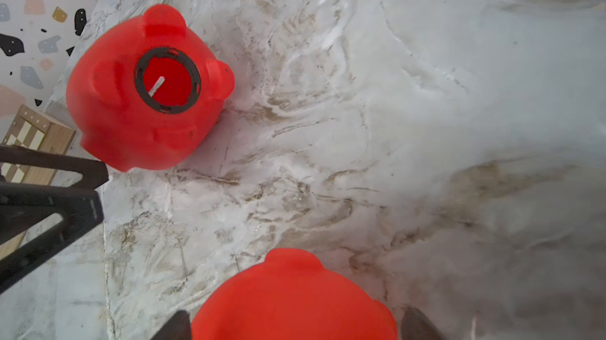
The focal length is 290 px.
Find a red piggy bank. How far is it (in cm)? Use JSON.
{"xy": [151, 86], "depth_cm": 20.9}
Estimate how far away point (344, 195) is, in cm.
19.5
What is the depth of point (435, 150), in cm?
17.8
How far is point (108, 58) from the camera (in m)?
0.19
